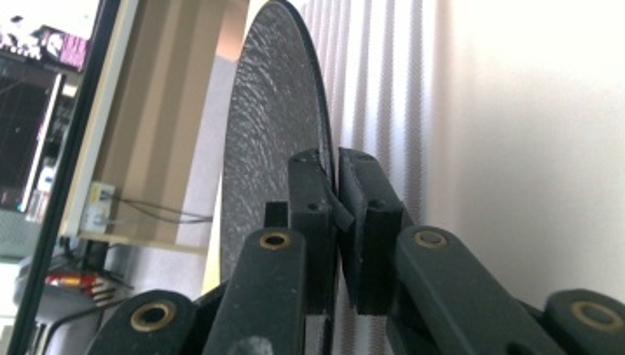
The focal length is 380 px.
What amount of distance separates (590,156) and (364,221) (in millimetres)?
124

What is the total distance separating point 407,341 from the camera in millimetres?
78

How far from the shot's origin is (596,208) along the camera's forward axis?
5.94 inches

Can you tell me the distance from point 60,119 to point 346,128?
1796mm

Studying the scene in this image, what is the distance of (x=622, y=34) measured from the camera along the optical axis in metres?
0.158

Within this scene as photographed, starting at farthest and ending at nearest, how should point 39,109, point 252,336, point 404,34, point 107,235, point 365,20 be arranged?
point 39,109, point 107,235, point 365,20, point 404,34, point 252,336

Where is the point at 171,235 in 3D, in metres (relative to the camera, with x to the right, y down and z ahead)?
(-0.615, 0.252, 1.620)

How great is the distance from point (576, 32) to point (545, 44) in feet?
0.040

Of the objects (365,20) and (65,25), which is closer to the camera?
(365,20)

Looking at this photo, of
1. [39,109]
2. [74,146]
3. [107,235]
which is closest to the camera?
[74,146]

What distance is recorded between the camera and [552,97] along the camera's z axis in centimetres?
17.2

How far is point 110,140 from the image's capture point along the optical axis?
149.3 centimetres

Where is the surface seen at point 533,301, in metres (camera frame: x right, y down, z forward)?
(0.090, 0.051, 0.160)

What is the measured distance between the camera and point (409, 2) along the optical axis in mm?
261

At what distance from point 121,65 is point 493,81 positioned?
165.2 cm

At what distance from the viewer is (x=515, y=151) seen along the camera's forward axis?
0.179 metres

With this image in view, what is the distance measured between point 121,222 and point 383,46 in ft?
4.976

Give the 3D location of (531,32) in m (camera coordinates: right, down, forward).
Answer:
(0.105, -0.069, 0.187)

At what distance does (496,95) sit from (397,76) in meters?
0.076

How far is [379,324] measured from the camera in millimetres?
219

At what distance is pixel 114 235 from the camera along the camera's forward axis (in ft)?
4.898

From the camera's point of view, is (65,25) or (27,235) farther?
(27,235)

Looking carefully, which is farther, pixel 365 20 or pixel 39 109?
pixel 39 109
